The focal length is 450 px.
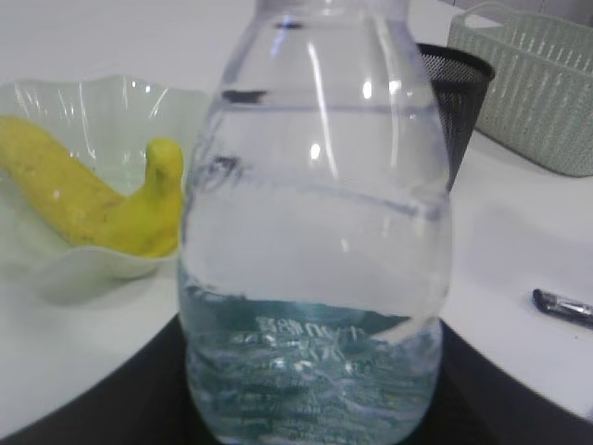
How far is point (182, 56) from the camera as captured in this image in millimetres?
541

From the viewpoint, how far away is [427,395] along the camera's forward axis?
91mm

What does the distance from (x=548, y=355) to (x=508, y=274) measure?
0.199 feet

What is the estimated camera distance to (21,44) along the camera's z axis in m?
0.52

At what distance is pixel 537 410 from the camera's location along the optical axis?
0.229 ft

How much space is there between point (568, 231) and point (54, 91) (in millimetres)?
401

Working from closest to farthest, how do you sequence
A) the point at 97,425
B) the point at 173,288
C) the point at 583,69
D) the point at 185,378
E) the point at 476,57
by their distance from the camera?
the point at 97,425 < the point at 185,378 < the point at 173,288 < the point at 476,57 < the point at 583,69

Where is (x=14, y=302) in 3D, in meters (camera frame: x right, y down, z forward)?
(-0.149, 0.050, 0.243)

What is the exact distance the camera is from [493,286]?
11.32 inches

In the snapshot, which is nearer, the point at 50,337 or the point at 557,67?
the point at 50,337

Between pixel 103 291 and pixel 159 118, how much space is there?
158 millimetres

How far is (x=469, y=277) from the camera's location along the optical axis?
11.53 inches

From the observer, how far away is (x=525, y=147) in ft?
1.39

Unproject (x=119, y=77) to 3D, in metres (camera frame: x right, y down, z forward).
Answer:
(-0.141, -0.103, 0.365)

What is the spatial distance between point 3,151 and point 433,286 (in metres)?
0.29

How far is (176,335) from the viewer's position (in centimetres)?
9.5

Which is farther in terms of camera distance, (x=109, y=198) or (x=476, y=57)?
(x=476, y=57)

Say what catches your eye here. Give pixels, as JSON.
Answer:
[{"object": "bottle", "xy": [310, 232]}]
